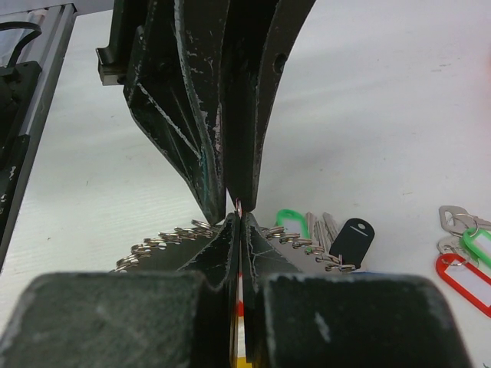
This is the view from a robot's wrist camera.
- If the black tag at 351,243 were stacked directly on top of the red-tagged key at 466,279, which way would the black tag at 351,243 have to shift sideways in the image: right or left?
1: left
2: right
- 2: right
- Using screen coordinates where y increases downward, is the dy needed to move a cursor from the green tag at 288,218 to the red-tagged key at 466,279 positive or negative?
1: negative
2: positive
- 2: positive
- Which of the black tag at 351,243 or the red-tagged key at 466,279 would come nearer the other if slid leftward in the camera's view?
1: the red-tagged key
2: the black tag
- 1: the red-tagged key
